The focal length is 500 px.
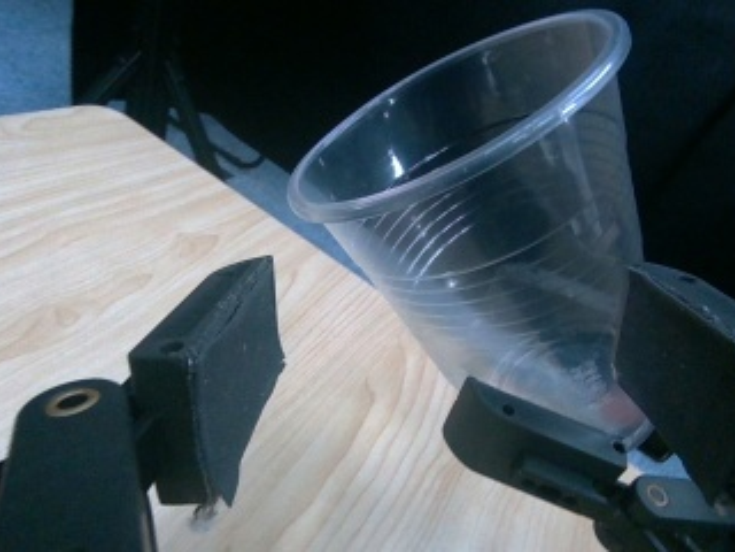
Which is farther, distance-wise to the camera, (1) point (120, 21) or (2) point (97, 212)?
(1) point (120, 21)

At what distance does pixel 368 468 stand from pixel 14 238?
0.26 meters

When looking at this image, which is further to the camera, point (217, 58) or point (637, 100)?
point (217, 58)

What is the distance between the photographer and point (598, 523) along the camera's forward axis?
115 mm

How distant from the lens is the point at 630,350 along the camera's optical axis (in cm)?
10.1

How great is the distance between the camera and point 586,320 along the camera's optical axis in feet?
0.35

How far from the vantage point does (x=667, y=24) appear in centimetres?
85.6

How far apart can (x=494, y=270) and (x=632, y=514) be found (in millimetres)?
64

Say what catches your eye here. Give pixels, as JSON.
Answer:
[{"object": "clear cup", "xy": [490, 231]}]

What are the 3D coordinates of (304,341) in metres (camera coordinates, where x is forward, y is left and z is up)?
(0.343, 0.042, -0.044)

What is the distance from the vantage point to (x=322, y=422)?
30.0 cm

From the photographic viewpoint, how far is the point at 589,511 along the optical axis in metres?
0.12

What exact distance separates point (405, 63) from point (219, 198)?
34.39 inches

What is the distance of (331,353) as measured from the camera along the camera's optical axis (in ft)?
1.13

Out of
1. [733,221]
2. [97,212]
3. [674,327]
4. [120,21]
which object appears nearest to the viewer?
[674,327]

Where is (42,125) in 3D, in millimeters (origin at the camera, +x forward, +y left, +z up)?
(413, 258, 120)

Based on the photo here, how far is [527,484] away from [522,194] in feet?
0.24

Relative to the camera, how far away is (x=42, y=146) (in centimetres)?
39.4
